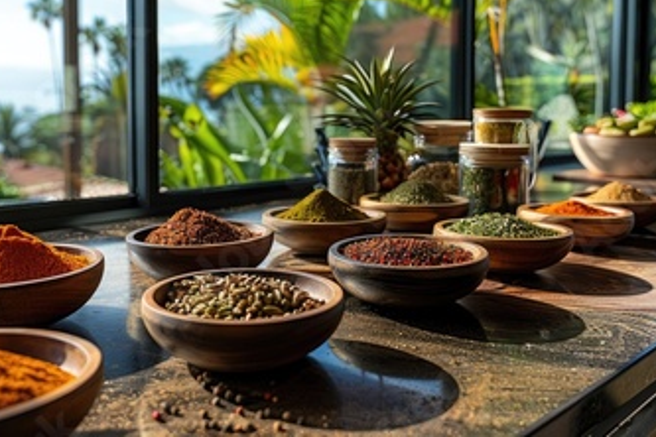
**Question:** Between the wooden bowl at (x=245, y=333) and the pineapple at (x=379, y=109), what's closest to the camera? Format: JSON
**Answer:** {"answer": "wooden bowl"}

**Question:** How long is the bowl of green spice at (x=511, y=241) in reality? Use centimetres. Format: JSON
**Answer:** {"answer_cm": 13.6}

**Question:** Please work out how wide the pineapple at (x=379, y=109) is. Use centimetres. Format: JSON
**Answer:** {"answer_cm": 16.5}

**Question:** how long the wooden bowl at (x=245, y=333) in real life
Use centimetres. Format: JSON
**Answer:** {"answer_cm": 13.6}

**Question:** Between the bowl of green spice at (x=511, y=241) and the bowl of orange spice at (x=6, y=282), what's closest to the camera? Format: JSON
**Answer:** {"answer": "bowl of orange spice"}

